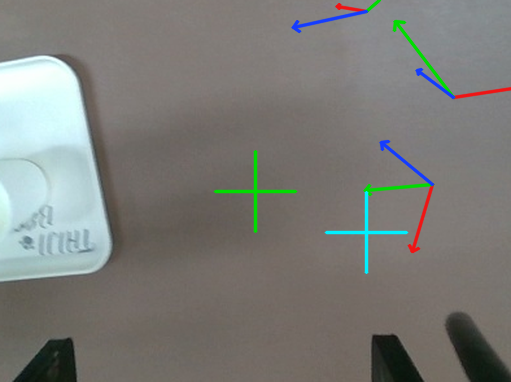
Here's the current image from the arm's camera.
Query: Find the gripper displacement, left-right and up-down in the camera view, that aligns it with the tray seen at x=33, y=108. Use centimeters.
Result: 20.6 cm left, 7.4 cm up
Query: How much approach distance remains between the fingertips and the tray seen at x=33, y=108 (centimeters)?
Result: 34.2 cm
